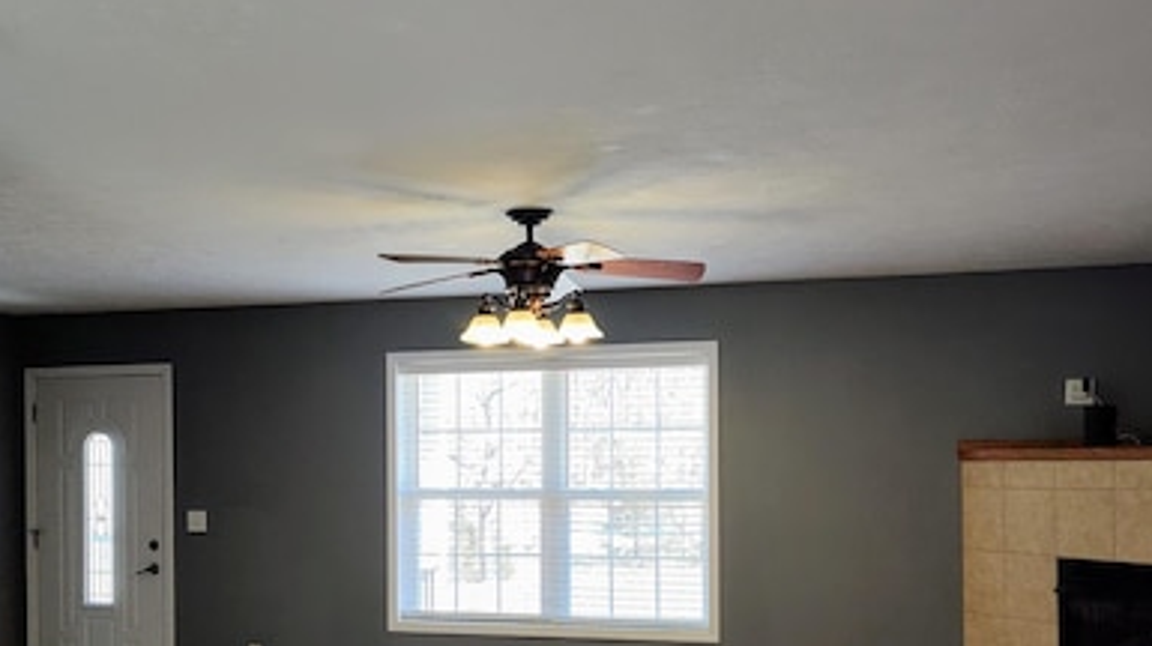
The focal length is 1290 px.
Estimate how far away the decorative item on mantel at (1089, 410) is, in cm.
574.6
